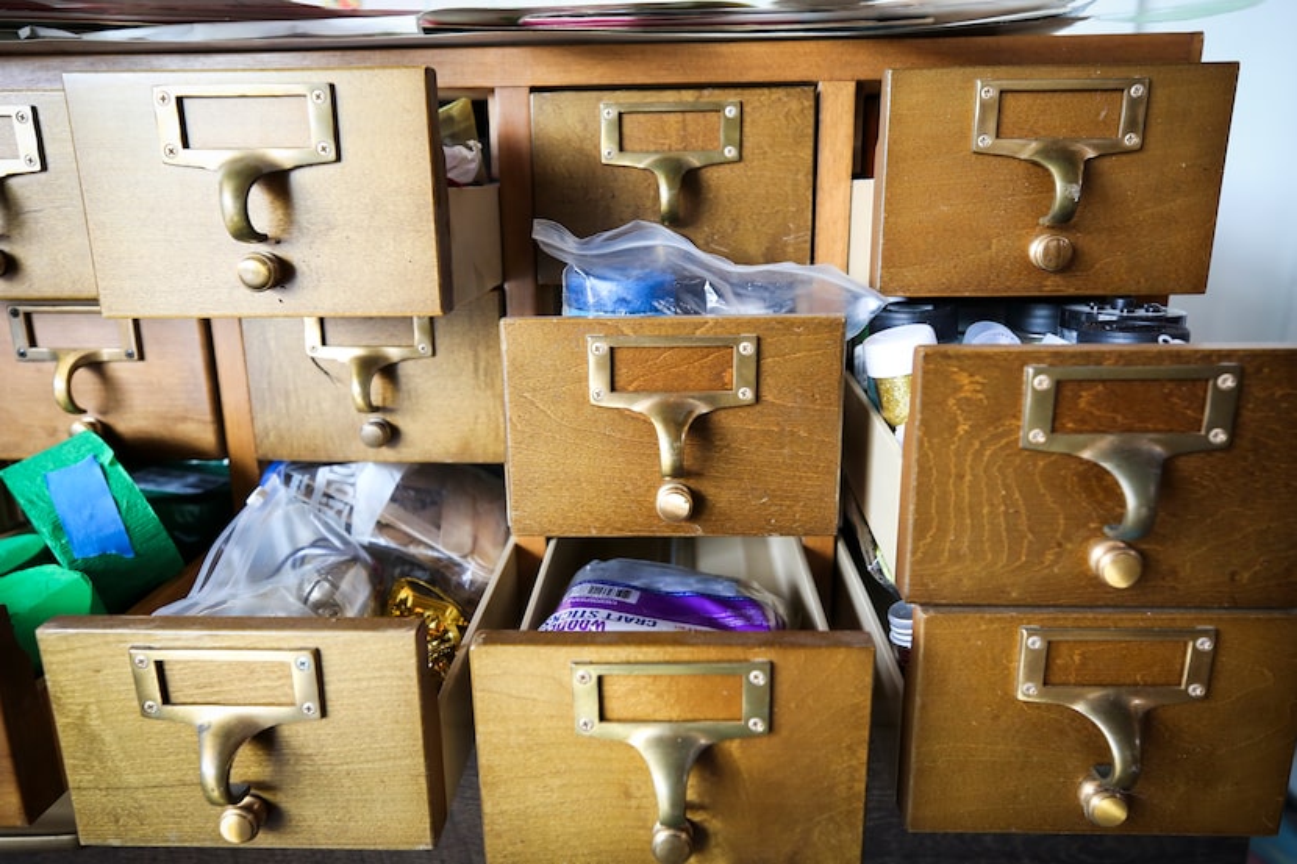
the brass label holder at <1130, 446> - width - 7.7 centimeters
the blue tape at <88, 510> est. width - 2.8 centimeters
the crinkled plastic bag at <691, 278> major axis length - 16.1 centimeters
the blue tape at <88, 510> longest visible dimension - 4.9 centimeters
